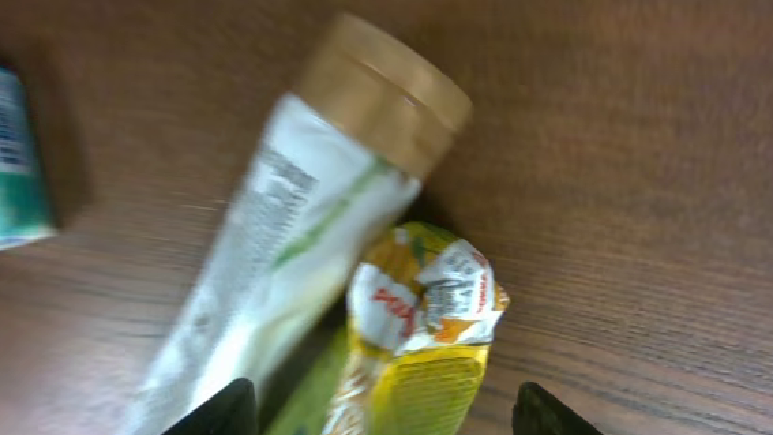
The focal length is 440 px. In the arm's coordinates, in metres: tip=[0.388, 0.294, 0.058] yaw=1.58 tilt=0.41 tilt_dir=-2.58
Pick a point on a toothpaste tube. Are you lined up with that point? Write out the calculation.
Toothpaste tube: at (367, 120)
Going straight down, the gripper lands at: (426, 322)
Error right in the picture ~ -0.009 m
Error up in the picture ~ 0.064 m
Picture right, in the arm's axes = (cos(yaw), sin(yaw)) = (cos(1.58), sin(1.58)) = (-0.009, 1.000)
Picture up, in the arm's axes = (-sin(yaw), cos(yaw)) = (-1.000, -0.009)
Move = error right * picture right + error up * picture up = -0.009 * (-0.009, 1.000) + 0.064 * (-1.000, -0.009) = (-0.064, -0.010) m
Target = tip + move = (0.388, 0.294) + (-0.064, -0.010) = (0.324, 0.284) m
Length of the move = sqrt((-0.064)**2 + (-0.010)**2) = 0.065 m
Lined up (within 0.02 m)? 0.065 >= 0.02, so no
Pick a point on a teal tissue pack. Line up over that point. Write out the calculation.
Teal tissue pack: at (0, 213)
Going straight down, the gripper lands at: (426, 322)
Error right in the picture ~ -0.172 m
Error up in the picture ~ 0.039 m
Picture right, in the arm's axes = (cos(yaw), sin(yaw)) = (cos(1.58), sin(1.58)) = (-0.009, 1.000)
Picture up, in the arm's axes = (-sin(yaw), cos(yaw)) = (-1.000, -0.009)
Move = error right * picture right + error up * picture up = -0.172 * (-0.009, 1.000) + 0.039 * (-1.000, -0.009) = (-0.037, -0.172) m
Target = tip + move = (0.388, 0.294) + (-0.037, -0.172) = (0.351, 0.122) m
Length of the move = sqrt((-0.037)**2 + (-0.172)**2) = 0.176 m
Lined up before the move (within 0.02 m)? 0.176 >= 0.02, so no
